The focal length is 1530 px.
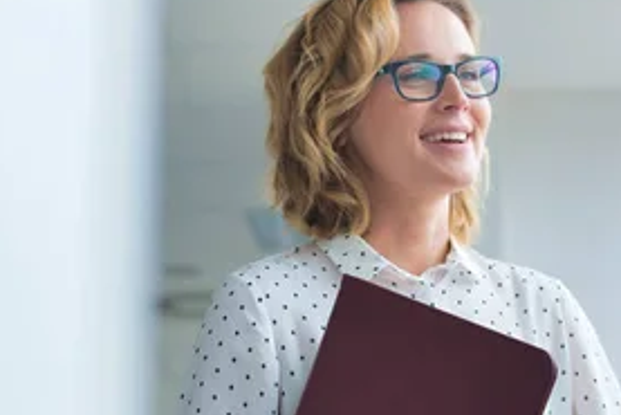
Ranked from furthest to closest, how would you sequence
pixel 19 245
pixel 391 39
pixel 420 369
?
pixel 19 245 → pixel 391 39 → pixel 420 369

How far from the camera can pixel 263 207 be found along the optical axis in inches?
162

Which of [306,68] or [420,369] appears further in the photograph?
[306,68]

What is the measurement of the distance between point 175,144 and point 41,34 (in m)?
1.88

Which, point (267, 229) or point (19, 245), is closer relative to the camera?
point (19, 245)

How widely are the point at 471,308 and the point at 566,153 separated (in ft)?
8.86

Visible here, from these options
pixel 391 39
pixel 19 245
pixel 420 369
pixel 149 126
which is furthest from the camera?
pixel 149 126

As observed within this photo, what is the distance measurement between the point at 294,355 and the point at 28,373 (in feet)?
2.37

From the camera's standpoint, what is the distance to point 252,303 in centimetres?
154

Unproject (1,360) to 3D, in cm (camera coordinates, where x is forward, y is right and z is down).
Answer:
(200, -41, 20)

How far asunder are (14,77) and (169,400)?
1.93 meters

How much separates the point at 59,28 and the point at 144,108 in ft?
3.41

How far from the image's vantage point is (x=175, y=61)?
13.7ft

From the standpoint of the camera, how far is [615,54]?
423 centimetres

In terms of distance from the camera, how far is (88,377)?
8.56 ft

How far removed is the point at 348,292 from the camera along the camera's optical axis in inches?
54.6

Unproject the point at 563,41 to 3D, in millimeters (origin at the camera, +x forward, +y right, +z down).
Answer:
(4257, 699, -458)

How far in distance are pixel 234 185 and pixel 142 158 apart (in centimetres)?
74

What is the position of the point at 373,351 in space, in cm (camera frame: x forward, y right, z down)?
(139, 6, 13)

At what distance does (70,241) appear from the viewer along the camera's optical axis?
2.41 meters

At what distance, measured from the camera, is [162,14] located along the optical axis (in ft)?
13.3

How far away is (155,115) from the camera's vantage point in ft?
12.8
